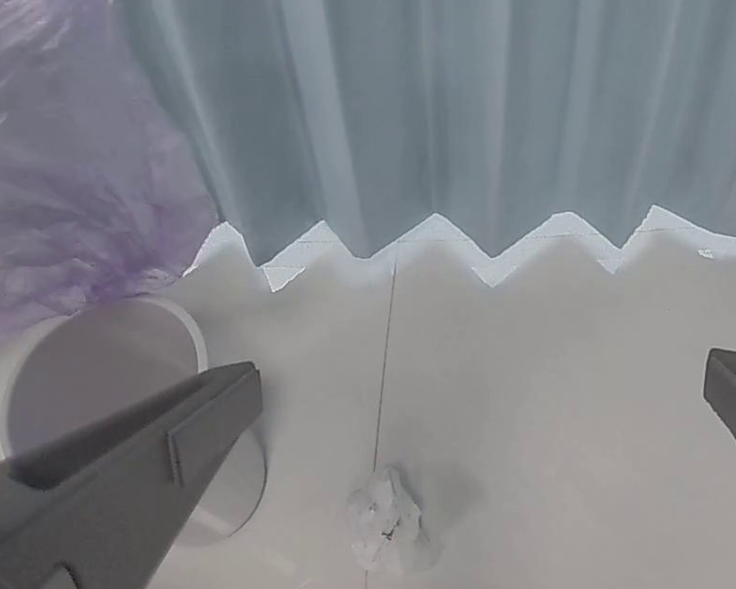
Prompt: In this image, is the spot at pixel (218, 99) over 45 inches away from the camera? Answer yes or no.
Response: No.

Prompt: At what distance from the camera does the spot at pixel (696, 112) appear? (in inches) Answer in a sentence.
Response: The depth is 20.5 inches.

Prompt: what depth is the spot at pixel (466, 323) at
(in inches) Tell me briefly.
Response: About 27.5 inches.

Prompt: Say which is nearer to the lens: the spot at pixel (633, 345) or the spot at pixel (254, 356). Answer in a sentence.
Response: The spot at pixel (633, 345) is closer to the camera.

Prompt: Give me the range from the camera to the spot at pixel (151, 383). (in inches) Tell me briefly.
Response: Approximately 24.7 inches.

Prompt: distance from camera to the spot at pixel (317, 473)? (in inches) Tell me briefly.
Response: About 24.2 inches.

